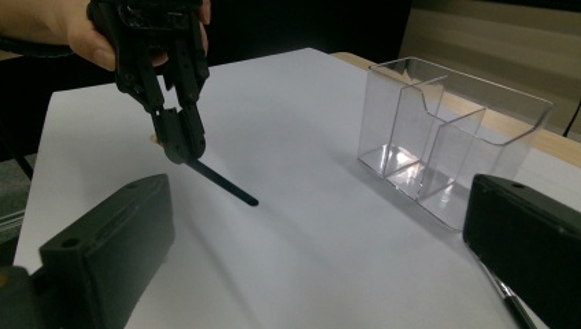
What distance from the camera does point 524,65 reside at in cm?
121.2

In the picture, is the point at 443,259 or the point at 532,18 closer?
the point at 443,259

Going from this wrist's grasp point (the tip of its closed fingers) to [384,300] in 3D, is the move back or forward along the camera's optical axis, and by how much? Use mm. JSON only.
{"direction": "forward", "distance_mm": 81}

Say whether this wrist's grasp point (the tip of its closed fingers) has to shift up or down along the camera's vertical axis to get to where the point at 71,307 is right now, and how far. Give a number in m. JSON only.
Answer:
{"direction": "down", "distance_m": 0.019}

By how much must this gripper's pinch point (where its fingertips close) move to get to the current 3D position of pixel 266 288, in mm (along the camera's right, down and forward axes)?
(-25, 78, 90)

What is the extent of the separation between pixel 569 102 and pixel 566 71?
0.115 metres

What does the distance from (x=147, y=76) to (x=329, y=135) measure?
0.719 feet

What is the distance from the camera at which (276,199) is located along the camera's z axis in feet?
0.898

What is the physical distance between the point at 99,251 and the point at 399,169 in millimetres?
254

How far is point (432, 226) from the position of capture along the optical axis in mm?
245

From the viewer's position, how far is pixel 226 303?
195 millimetres

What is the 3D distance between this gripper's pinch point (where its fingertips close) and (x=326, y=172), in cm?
19.6

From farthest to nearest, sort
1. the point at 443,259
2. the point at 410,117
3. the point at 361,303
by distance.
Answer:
the point at 410,117
the point at 443,259
the point at 361,303

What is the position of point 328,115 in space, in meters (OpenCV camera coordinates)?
(0.052, -0.065, 0.405)

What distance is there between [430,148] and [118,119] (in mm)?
388

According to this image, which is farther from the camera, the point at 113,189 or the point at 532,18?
the point at 532,18

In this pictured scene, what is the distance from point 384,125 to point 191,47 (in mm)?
176

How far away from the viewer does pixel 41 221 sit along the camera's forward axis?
0.841 ft

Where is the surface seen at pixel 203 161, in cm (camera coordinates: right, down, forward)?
(-9.4, -0.3, 32.4)

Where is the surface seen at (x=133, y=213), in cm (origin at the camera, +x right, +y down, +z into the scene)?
(-3.6, 1.1, 6.8)

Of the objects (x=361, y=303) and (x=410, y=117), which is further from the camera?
(x=410, y=117)

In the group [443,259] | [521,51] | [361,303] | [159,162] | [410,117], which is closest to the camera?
[361,303]

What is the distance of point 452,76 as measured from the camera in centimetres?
25.7

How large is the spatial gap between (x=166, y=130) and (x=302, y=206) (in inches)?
5.07

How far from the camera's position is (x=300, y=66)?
0.568m

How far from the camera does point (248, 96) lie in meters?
0.460

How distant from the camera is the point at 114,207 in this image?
6.7 cm
